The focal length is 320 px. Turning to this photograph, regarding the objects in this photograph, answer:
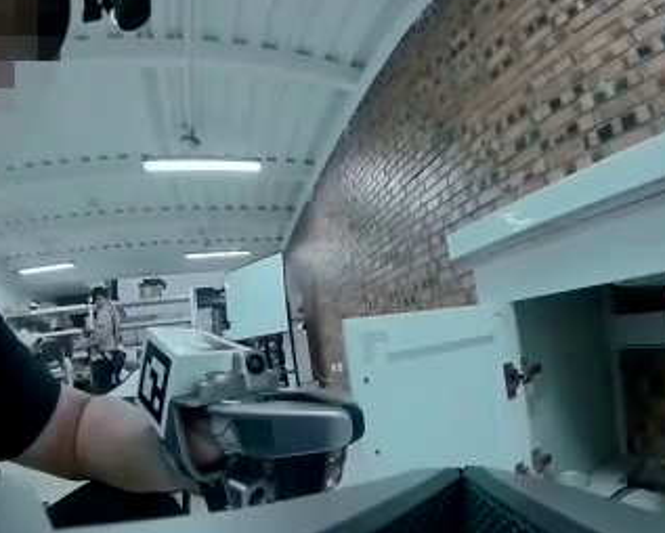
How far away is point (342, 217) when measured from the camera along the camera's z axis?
112.60 inches

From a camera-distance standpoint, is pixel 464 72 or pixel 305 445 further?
pixel 464 72

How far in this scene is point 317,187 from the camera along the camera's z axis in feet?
12.240

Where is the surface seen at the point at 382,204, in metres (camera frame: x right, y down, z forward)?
(0.310, -0.405, 2.076)

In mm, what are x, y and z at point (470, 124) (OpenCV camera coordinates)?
(537, -622, 1220)

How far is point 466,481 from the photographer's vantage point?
8.1cm

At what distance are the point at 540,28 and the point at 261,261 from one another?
3.667m

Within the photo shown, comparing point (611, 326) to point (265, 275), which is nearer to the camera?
point (611, 326)

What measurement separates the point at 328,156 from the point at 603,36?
2882 millimetres

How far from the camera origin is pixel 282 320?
3754 millimetres

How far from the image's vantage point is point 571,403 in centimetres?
48.4

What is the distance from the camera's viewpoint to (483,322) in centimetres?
44.1

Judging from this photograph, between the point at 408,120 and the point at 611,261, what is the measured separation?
1.707 m

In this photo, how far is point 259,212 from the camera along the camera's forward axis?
480.5 cm

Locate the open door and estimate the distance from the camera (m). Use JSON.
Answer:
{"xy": [431, 393], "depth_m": 0.402}

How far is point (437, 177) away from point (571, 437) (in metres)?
1.291

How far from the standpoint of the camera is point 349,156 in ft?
9.059

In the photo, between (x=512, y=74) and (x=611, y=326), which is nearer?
(x=611, y=326)
